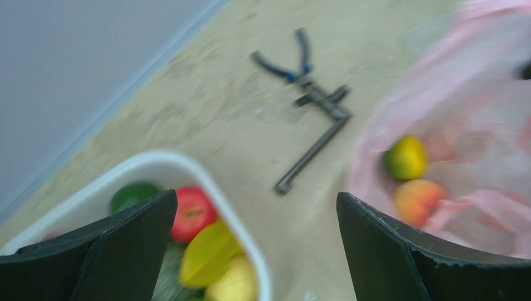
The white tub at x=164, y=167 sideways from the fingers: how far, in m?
Looks like 0.139 m left.
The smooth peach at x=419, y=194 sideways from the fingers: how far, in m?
Looks like 0.227 m right.
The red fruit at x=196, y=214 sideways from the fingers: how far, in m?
Looks like 0.090 m left.
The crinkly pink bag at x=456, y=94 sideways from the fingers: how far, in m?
Looks like 0.210 m right.
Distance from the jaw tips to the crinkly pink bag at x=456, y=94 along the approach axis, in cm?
Something like 15.7 cm.
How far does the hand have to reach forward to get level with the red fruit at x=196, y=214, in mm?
About 97 mm along the axis.
